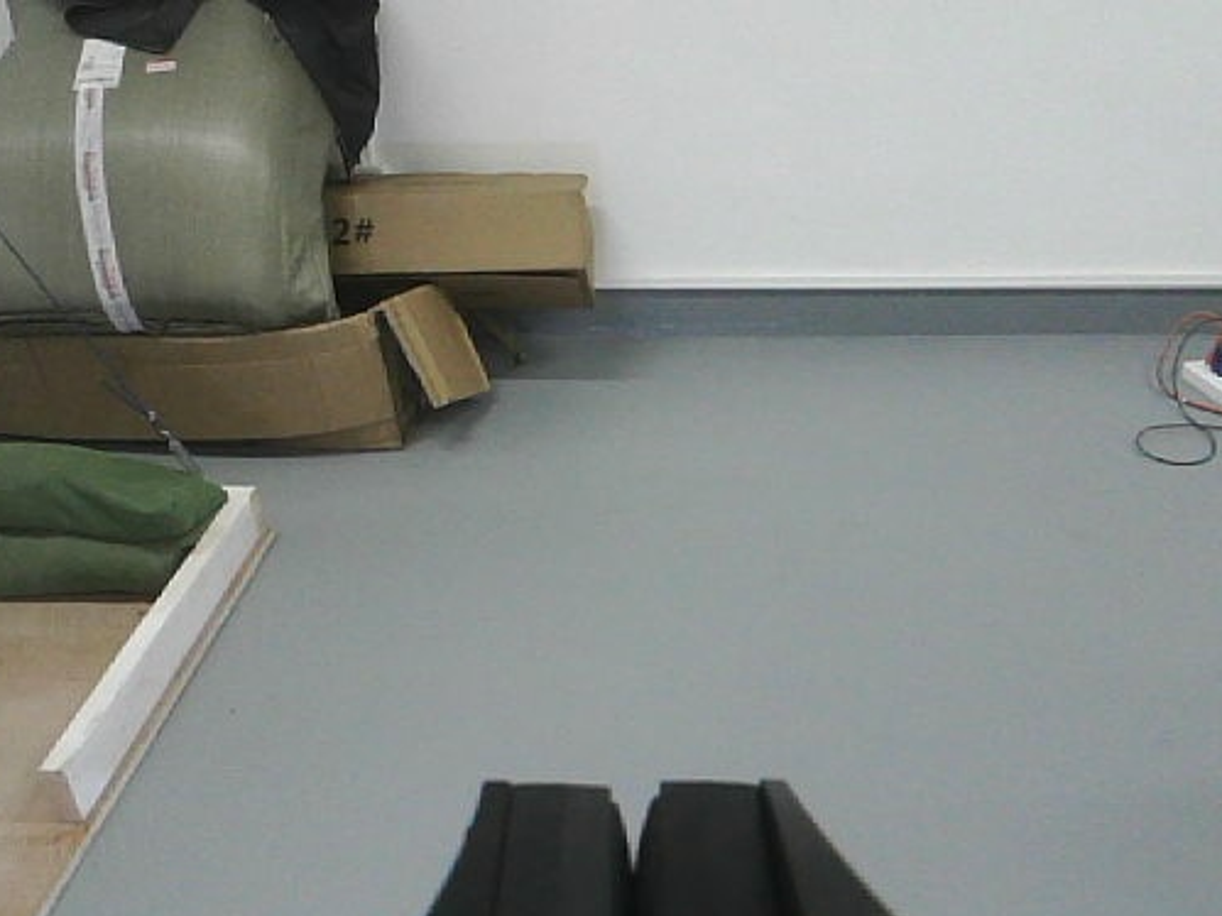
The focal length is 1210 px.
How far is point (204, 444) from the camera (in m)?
2.244
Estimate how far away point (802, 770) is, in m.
1.444
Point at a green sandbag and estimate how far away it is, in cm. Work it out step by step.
Position in the image: (15, 483)
Opposite edges: (40, 530), (44, 445)
Size in pixels = √((44 - 40)² + (530 - 445)²) = 85 px
Actual size ≈ 12.5 cm
Distance from the camera = focal length · actual size / size in pixels = 1210 · 12.5 / 85 = 177.9 cm
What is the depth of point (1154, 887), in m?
1.296
